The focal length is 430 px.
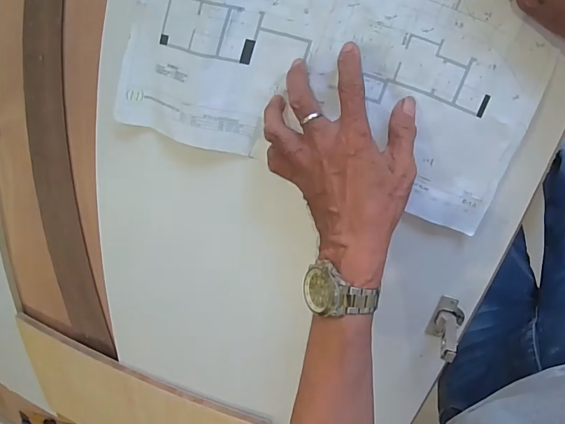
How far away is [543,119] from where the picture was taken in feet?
1.109

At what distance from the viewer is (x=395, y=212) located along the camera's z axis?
346mm

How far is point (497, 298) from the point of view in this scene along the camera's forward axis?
0.595 m

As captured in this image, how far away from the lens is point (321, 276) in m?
0.347

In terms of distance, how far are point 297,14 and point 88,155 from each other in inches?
13.14

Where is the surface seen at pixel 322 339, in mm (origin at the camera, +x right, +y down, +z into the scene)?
(32, 107, 349)

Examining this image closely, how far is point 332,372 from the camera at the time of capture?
338mm

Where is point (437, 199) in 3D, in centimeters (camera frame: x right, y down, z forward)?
(15.1, -1.4, 40.2)

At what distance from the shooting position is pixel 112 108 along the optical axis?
47.4cm

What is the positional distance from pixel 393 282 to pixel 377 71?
23.6cm

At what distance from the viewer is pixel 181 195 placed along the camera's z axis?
518mm

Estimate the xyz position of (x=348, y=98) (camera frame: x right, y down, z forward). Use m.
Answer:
(0.051, -0.095, 0.347)

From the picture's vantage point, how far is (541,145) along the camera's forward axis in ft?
1.146

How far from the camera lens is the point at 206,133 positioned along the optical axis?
442 mm

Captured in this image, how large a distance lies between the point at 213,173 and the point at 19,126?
36.4 cm

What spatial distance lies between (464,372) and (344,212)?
33.6cm

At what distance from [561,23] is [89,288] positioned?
0.717m
